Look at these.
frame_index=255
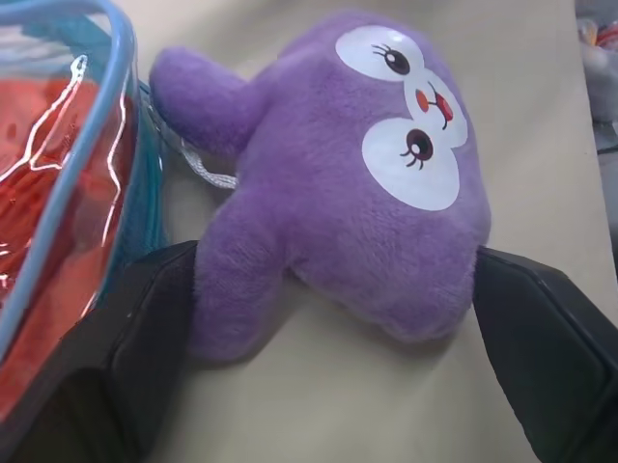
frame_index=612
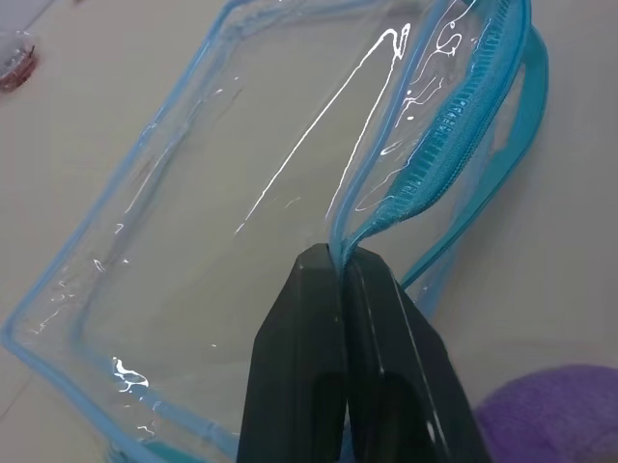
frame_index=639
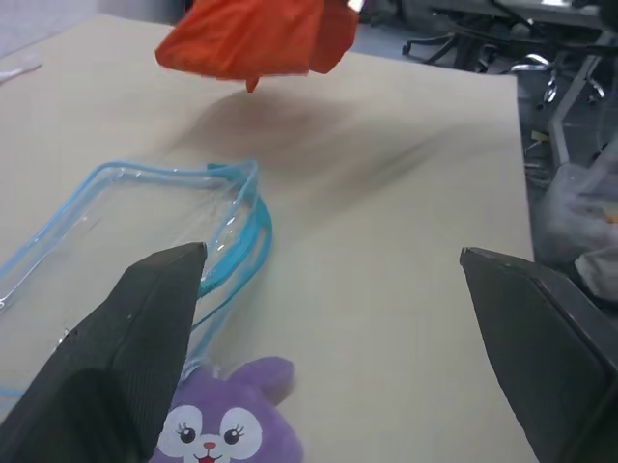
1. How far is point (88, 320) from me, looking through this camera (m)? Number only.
0.063
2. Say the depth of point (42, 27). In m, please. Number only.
0.646
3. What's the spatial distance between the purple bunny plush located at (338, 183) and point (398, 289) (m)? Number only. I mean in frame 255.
0.028
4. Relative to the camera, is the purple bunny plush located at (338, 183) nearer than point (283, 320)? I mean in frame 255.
yes
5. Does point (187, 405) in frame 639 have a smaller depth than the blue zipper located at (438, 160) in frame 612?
no
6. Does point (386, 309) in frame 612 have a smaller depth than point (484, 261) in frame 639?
yes
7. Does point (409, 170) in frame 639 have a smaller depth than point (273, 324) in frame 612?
no
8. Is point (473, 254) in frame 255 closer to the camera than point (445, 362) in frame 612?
no
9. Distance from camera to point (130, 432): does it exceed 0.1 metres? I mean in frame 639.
no
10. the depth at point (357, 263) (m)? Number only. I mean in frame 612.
0.080
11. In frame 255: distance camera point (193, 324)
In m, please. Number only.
0.088
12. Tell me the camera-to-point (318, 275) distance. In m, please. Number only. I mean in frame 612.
0.074
